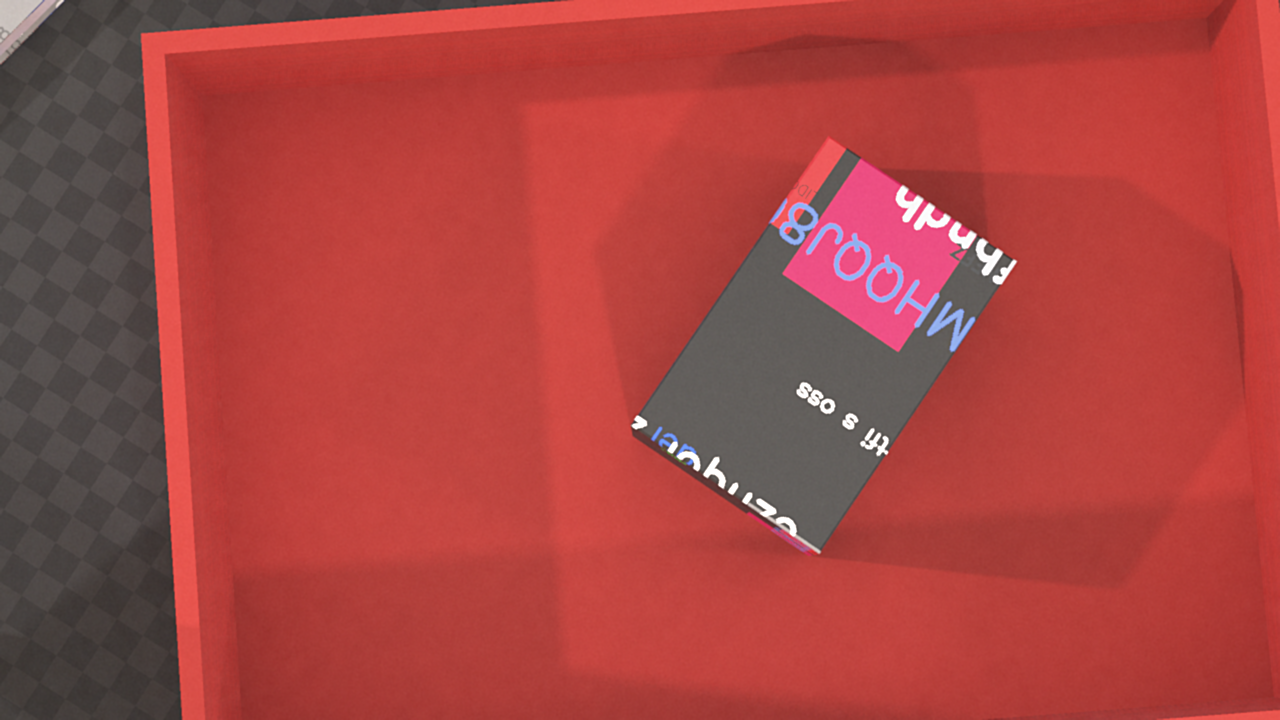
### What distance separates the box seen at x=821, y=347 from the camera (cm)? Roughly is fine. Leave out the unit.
84

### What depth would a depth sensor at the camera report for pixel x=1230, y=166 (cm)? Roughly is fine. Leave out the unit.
90

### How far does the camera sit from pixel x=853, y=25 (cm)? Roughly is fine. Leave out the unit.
88

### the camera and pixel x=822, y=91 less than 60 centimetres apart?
No.

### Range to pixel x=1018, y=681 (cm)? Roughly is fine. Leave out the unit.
89

